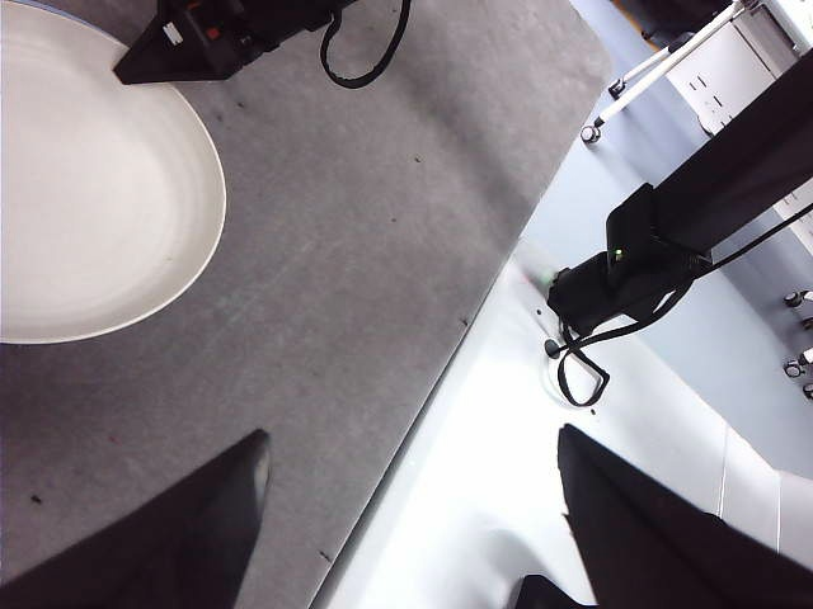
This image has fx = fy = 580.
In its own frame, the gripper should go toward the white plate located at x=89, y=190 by 19.3 cm to the left and 1.5 cm up.
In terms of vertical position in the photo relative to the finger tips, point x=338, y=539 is further down.
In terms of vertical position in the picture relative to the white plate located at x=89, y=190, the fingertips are further down.
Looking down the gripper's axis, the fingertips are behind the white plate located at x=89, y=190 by 23.8 cm.
